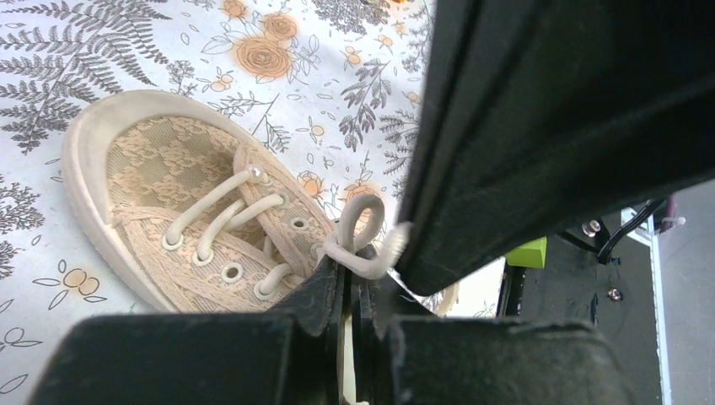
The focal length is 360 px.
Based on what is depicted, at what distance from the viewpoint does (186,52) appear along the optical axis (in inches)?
10.39

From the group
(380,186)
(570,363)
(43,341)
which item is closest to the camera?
(570,363)

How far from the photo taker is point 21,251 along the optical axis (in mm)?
179

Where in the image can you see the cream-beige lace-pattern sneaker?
[161, 180]

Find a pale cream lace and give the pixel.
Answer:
(364,221)

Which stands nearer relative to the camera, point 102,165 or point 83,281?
point 102,165

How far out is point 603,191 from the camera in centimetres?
8.1

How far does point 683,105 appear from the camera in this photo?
2.71 inches

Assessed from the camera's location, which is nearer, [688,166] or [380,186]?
[688,166]

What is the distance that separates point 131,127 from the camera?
0.561 ft

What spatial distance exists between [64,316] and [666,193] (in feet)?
0.773

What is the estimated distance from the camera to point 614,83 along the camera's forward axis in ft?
0.225

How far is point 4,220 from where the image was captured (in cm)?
18.2

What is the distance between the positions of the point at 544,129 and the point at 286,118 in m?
0.218

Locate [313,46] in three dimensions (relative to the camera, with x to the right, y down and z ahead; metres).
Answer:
(-0.039, -0.136, 0.307)

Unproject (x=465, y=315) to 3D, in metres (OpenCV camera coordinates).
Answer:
(0.071, 0.072, 0.239)

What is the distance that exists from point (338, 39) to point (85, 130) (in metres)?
0.221

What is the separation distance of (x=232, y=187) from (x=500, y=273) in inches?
7.76

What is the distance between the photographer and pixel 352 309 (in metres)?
0.084
